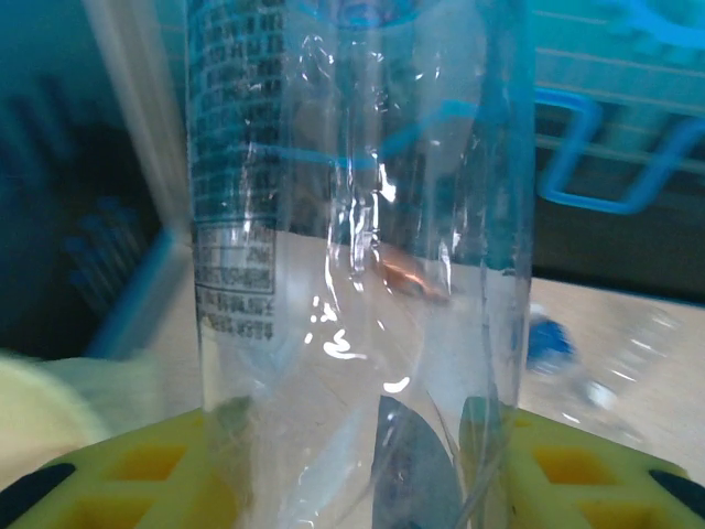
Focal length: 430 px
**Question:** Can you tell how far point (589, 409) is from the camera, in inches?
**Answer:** 21.8

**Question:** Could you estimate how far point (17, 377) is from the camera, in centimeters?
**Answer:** 22.7

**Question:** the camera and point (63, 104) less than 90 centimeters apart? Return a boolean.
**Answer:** True

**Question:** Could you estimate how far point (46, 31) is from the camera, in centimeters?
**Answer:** 40.8

